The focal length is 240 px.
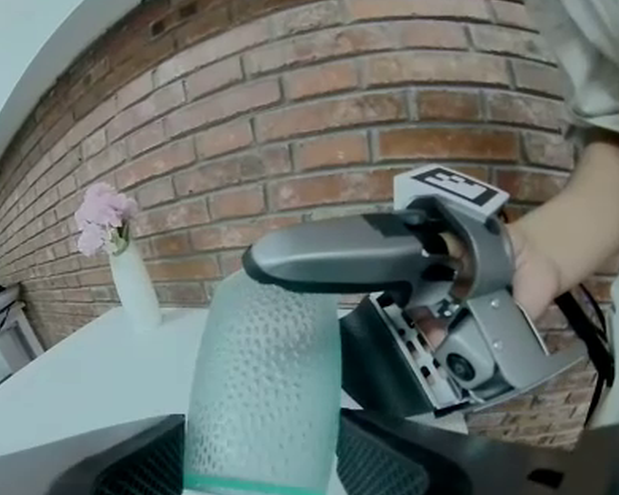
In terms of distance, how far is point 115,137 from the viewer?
44.0 centimetres

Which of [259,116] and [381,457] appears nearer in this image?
[381,457]

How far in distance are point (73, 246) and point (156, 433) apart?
869mm

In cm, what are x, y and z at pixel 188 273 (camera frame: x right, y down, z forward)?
(-27.0, 5.1, 49.1)

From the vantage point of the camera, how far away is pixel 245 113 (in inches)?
15.49

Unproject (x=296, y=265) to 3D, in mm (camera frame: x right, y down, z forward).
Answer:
(-5, 7, 95)

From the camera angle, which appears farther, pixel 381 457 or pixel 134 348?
pixel 134 348

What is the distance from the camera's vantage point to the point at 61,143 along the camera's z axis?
0.47 m

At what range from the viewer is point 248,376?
0.244 ft

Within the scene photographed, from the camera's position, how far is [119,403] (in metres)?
0.22

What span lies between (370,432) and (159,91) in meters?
0.60

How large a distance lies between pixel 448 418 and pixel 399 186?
22.4cm

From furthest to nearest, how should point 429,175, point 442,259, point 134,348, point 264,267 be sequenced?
1. point 134,348
2. point 429,175
3. point 442,259
4. point 264,267

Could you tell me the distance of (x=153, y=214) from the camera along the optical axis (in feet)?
1.55

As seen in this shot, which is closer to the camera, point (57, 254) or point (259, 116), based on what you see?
point (259, 116)

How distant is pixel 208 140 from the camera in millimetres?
413

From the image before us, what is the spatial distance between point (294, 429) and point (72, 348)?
0.62m

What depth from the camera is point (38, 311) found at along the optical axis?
75.4 cm

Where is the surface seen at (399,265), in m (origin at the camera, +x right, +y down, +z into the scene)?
(0.041, 0.007, 0.109)

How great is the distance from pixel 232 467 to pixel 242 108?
0.47 meters

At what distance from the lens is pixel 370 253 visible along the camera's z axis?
102mm

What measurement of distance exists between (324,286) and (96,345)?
22.26 inches

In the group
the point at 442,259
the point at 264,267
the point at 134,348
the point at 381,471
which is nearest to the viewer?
the point at 381,471
